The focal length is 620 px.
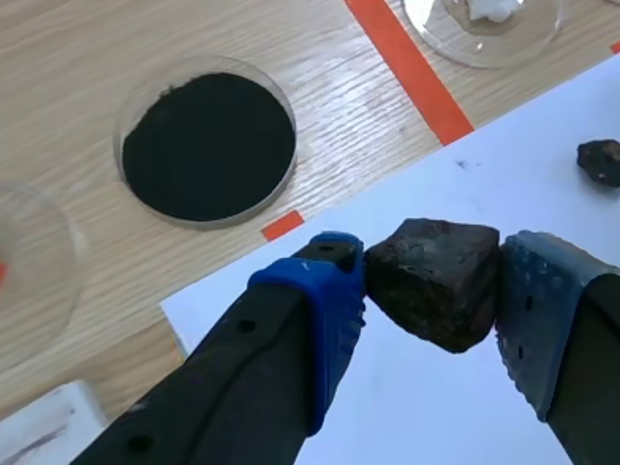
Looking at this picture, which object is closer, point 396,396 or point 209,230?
point 396,396

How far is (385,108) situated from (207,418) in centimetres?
26.6

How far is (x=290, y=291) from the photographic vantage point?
0.115 meters

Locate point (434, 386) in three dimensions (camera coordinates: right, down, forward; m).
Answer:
(0.057, 0.071, 0.280)

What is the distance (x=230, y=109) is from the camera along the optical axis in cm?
32.6

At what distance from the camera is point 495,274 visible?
13.9cm

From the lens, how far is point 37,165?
0.320m

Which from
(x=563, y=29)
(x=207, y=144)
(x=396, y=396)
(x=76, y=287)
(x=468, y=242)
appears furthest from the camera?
(x=563, y=29)

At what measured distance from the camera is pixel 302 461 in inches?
10.65

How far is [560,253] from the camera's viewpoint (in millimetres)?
120

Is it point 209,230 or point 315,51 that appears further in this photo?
point 315,51

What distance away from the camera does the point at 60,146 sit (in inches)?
12.73

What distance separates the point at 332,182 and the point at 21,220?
14.9 cm

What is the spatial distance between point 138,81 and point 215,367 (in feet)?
0.883

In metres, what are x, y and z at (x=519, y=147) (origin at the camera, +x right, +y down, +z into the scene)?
(0.110, -0.044, 0.319)

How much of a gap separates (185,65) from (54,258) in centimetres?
11.8

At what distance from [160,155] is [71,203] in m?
0.047

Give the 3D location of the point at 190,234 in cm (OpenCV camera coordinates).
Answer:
(-5.6, 0.2, 30.7)

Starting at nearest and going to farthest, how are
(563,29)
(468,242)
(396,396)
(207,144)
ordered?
(468,242) → (396,396) → (207,144) → (563,29)

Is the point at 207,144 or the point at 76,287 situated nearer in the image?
the point at 76,287

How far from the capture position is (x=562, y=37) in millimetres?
341

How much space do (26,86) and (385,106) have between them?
0.182m

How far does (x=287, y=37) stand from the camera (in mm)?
342
